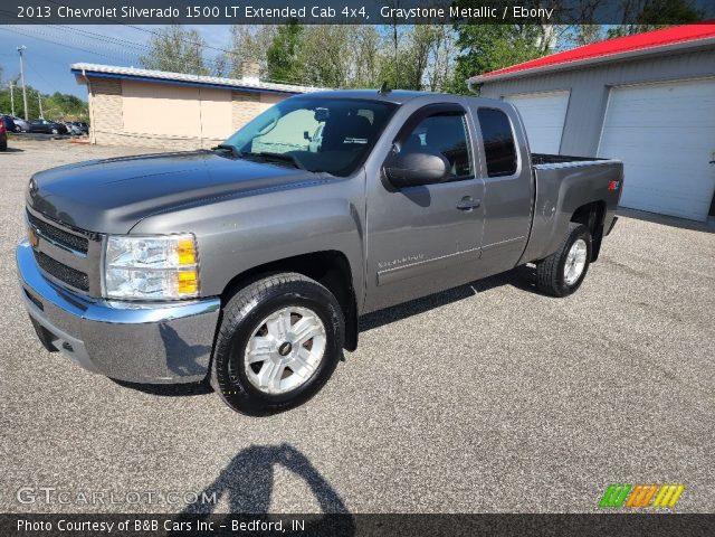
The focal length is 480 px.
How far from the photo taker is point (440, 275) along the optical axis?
3.59m

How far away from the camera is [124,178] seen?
2711mm

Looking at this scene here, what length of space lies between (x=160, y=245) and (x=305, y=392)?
1.22 m

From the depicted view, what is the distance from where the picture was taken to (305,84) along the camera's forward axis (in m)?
45.8

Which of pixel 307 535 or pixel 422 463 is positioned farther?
pixel 422 463

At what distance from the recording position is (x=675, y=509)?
89.4 inches

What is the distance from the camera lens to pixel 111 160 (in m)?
3.36

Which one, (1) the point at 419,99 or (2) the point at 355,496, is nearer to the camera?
(2) the point at 355,496

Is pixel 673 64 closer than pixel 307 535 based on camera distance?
No

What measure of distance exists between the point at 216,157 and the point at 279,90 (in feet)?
89.8

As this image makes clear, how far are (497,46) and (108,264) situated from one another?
2795 cm

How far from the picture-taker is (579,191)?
4730mm

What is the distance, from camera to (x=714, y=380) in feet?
11.5

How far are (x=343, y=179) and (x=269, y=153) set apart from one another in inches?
31.9

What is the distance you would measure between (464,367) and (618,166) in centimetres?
339

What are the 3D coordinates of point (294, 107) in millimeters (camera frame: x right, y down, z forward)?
(-507, -1289, 3834)

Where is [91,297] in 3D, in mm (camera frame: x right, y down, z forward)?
(-1303, 139, 2332)

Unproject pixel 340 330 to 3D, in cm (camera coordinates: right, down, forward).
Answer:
(-11, 38, 293)

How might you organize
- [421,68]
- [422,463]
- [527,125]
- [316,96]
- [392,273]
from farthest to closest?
[421,68] → [527,125] → [316,96] → [392,273] → [422,463]

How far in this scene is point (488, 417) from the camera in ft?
9.41

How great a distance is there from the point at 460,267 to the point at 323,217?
1.46 metres

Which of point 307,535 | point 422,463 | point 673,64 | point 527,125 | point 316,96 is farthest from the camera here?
point 527,125

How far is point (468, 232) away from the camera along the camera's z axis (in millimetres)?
3605
